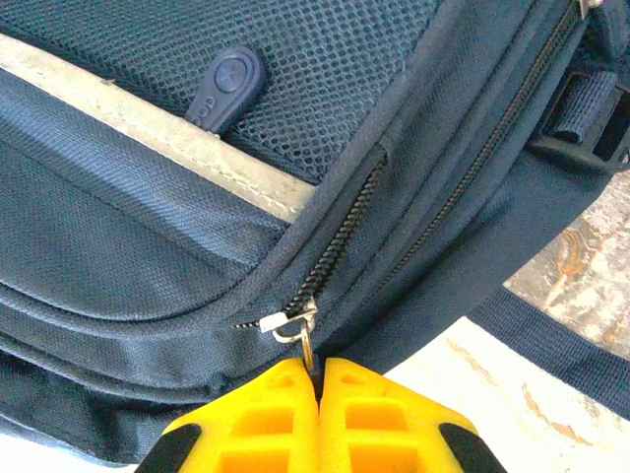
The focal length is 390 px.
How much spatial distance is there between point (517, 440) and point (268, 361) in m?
0.148

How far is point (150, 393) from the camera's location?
112 millimetres

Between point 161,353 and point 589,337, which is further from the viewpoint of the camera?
point 589,337

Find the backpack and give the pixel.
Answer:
[148,227]

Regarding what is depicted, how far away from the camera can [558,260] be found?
18.9 cm

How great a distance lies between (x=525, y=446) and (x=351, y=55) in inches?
7.70

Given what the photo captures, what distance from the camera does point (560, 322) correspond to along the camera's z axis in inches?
7.30

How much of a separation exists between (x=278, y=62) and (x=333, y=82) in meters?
0.013

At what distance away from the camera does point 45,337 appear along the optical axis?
107 millimetres

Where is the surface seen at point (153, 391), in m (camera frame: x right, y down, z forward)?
(-0.048, 0.046, 0.112)

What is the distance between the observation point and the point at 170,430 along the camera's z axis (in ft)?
0.207

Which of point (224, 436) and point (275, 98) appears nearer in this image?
point (224, 436)

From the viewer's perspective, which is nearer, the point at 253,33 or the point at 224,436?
the point at 224,436

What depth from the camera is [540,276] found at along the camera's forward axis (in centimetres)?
18.9

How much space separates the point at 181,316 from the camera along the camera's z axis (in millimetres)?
91

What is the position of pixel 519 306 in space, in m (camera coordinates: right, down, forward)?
(0.099, 0.035, 0.187)

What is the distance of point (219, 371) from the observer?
0.109 metres
